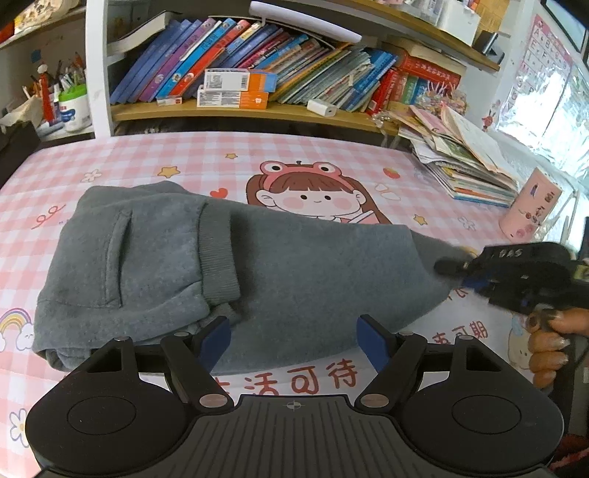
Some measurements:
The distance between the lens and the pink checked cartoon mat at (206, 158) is 16.6 inches.
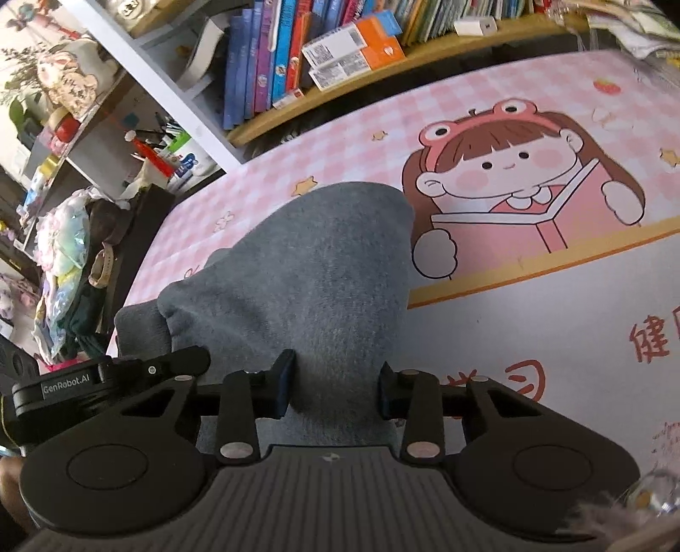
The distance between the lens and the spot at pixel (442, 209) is 9.5 inches.
